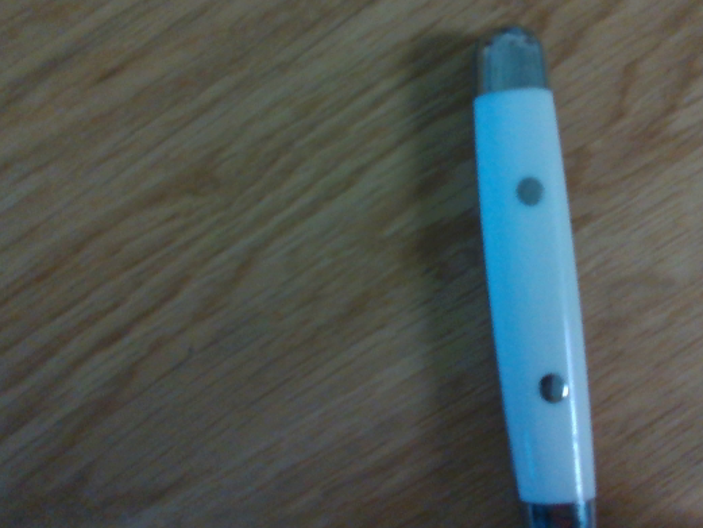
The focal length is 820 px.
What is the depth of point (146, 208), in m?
0.156
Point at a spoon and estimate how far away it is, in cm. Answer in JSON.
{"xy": [536, 291], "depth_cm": 14.3}
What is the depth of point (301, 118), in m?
0.158
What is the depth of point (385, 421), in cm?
15.7
